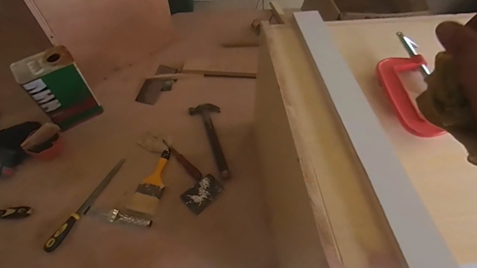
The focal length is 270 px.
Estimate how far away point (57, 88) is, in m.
0.807
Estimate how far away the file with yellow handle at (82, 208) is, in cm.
77.5
